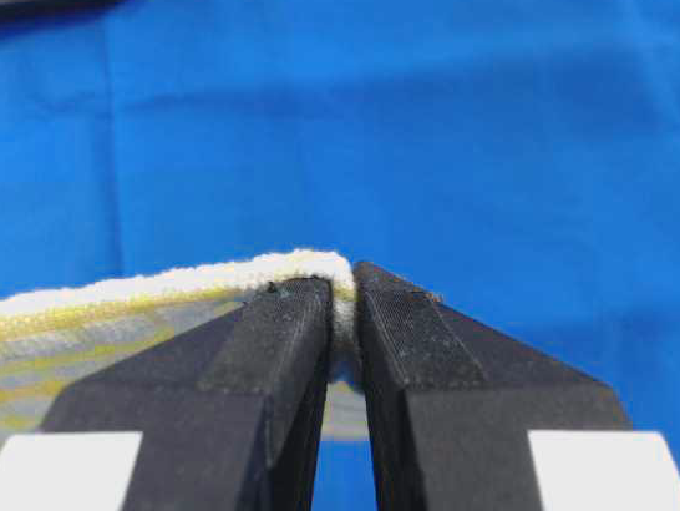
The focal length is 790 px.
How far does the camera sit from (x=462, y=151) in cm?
34.1

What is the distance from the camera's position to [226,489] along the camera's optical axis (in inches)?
3.00

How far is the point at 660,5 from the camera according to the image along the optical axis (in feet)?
1.259

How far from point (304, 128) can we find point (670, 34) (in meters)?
0.182

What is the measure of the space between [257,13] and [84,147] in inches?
4.23

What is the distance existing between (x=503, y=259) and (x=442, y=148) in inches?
2.30

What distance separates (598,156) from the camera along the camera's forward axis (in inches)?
13.35

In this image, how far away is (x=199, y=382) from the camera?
9.6cm

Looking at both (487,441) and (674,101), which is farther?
(674,101)

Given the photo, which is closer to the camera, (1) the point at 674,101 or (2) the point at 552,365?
(2) the point at 552,365

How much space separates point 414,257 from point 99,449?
24.4 cm

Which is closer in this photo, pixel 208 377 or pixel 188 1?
pixel 208 377

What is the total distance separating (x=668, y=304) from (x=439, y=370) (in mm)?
237

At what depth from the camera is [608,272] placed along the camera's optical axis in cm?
31.2

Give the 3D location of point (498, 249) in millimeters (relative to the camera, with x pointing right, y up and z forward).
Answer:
(64, 2, 317)

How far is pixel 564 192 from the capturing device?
1.083 ft

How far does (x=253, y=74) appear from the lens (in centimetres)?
36.5

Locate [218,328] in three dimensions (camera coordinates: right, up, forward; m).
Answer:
(-0.018, -0.011, 0.120)

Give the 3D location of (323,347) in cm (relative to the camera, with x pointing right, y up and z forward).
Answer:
(-0.3, -1.6, 13.6)

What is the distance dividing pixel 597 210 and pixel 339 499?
0.156 meters

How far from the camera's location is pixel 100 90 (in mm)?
360
